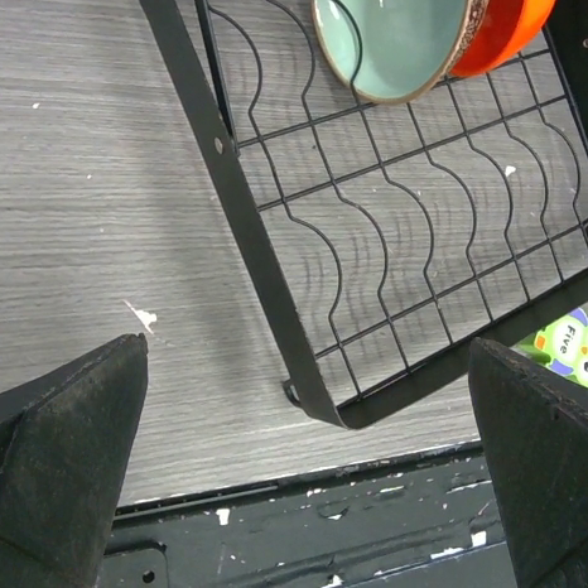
The forward offset of the teal bowl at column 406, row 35 from the gripper's fingertips along the gripper's axis is 238mm.
Laterally, the teal bowl lies away from the gripper tips by 57mm to the right.
The lateral correction needed for the dish rack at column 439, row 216 is to the right.
Looking down the gripper's axis, the fingertips are behind the dish rack by 196mm.
